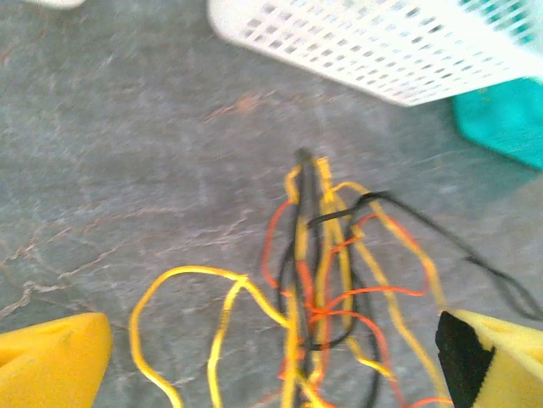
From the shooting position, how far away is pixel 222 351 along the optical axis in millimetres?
165

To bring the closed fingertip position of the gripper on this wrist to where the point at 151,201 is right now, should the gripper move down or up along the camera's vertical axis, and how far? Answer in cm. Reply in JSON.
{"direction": "up", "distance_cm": 3.6}

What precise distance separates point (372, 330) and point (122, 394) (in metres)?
0.150

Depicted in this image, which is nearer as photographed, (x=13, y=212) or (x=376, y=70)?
(x=13, y=212)

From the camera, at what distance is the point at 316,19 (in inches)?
7.09

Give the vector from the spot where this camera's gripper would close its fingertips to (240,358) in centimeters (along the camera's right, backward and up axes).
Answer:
(-1.5, -7.5, -4.3)

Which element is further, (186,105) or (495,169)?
(495,169)

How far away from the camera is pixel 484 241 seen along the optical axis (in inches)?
12.17

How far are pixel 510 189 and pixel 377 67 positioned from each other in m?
0.248

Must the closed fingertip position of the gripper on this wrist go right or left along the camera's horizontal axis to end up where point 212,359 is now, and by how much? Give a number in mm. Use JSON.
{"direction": "left", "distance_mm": 28}

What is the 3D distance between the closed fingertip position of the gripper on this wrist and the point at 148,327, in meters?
0.083

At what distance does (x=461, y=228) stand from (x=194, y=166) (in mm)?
244

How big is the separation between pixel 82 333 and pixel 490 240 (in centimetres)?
34.8

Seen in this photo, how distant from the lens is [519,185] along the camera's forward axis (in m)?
0.377

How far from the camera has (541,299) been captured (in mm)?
331

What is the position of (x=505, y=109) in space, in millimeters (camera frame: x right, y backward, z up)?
(207, -288, 83)

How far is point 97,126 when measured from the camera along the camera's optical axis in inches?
6.49

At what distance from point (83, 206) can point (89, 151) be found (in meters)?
0.028

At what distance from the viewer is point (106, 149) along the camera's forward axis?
16.4cm

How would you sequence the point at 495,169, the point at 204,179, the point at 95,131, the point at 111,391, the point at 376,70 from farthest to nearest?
1. the point at 495,169
2. the point at 376,70
3. the point at 204,179
4. the point at 95,131
5. the point at 111,391

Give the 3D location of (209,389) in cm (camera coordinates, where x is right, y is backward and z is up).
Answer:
(-2.7, -15.7, -8.8)

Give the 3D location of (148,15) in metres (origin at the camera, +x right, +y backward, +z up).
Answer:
(-0.071, -0.196, 0.112)

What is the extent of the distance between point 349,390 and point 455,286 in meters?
0.136

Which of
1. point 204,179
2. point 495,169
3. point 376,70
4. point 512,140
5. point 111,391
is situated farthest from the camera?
point 495,169

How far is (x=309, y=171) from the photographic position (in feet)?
0.739

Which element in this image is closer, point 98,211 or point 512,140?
point 98,211

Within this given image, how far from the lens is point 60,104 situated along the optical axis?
0.159 m
